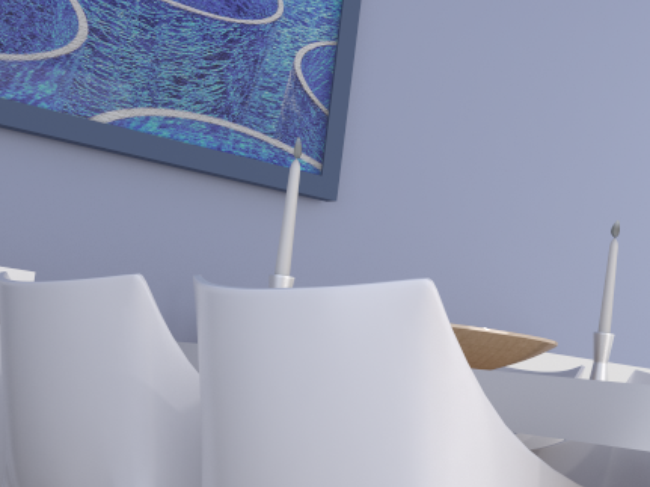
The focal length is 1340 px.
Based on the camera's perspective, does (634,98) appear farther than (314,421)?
Yes

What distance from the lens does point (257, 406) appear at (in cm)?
139

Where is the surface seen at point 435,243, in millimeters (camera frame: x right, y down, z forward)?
(339, 0, 4103)

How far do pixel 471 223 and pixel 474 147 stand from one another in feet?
0.79

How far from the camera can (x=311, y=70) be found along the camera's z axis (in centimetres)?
376

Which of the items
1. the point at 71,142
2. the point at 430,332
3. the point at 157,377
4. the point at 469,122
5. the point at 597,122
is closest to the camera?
the point at 430,332

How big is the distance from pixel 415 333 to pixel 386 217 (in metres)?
2.73

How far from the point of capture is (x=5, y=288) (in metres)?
1.92

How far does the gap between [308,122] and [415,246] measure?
0.56 m

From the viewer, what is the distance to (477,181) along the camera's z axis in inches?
166

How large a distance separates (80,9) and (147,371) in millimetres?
1821

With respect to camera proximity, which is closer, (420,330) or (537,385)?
(420,330)

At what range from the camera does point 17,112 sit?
3.26 m

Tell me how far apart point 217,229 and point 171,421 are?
1.93 metres

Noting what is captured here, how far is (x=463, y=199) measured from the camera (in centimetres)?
417

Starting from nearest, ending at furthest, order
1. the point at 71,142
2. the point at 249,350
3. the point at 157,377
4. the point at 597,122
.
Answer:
the point at 249,350 → the point at 157,377 → the point at 71,142 → the point at 597,122

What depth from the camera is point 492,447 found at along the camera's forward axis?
1299 millimetres

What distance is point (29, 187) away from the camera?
11.0ft

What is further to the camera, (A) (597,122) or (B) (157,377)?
(A) (597,122)

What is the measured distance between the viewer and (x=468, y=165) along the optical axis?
419 centimetres

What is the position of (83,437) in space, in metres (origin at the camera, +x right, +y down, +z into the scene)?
(-0.32, 0.26, 1.78)

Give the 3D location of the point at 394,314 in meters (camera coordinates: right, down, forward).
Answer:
(0.07, 0.07, 1.28)

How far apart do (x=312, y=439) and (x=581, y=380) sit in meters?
0.30
